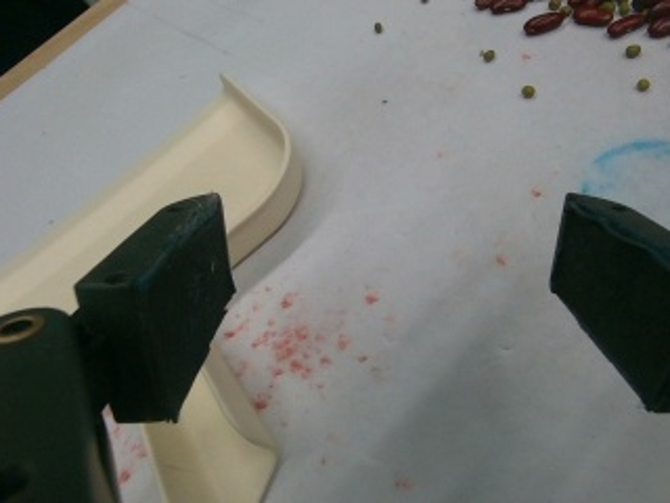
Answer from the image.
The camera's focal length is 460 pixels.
[request] For the spot at (105, 47) and the spot at (187, 143), whose distance to the camera is larger? Reply in plain English.
[reply] The spot at (105, 47) is more distant.
[request] From where the camera stands, is the spot at (641, 460) or the spot at (281, 457) closer? Reply in plain English.
[reply] The nearer one is the spot at (641, 460).
[request] The spot at (101, 210) vs the spot at (281, 472): is the first one nearer the camera? (Y/N)
[reply] N
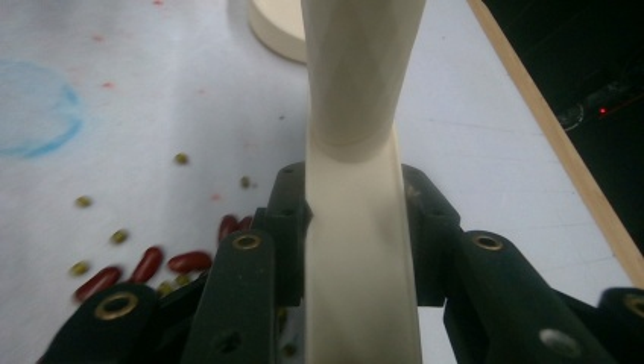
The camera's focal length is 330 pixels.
[request] For the spot at (485, 225) and the spot at (582, 94), whose distance to the camera is larger? Reply in plain English.
[reply] The spot at (582, 94) is more distant.
[request] From where the camera stands, is the spot at (155, 90) or the spot at (530, 131) closer? Reply in plain English.
[reply] The nearer one is the spot at (155, 90).
[request] The spot at (175, 35) vs the spot at (532, 181): is the first one nearer the camera? (Y/N)
[reply] Y
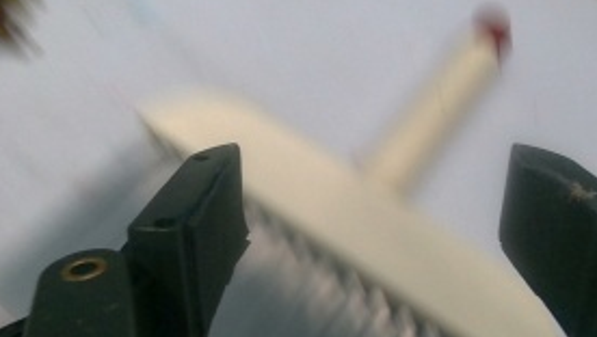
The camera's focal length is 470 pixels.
[request] For the spot at (489, 22) and the spot at (342, 327), whose distance to the camera is larger? Reply in plain English.
[reply] The spot at (489, 22) is more distant.
[request] From where the camera stands, is the spot at (379, 279) or the spot at (589, 132) closer? Reply in plain English.
[reply] The nearer one is the spot at (379, 279).
